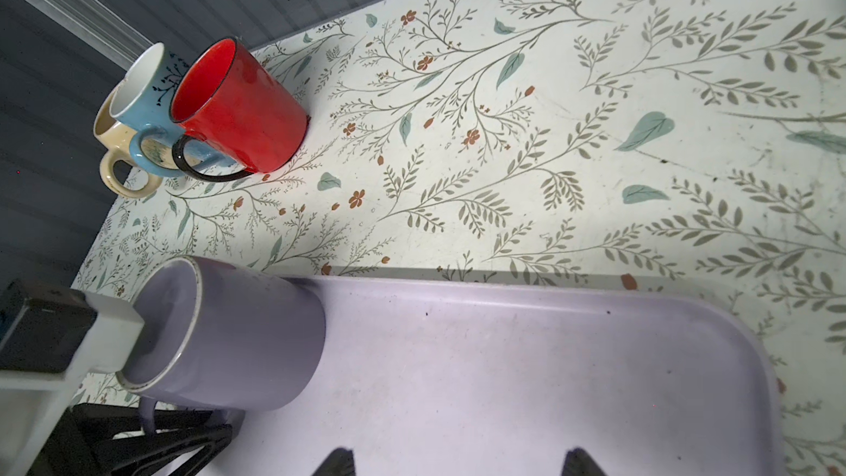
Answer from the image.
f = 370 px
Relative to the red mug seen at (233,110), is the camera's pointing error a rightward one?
Yes.
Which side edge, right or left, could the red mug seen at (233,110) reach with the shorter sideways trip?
Left.
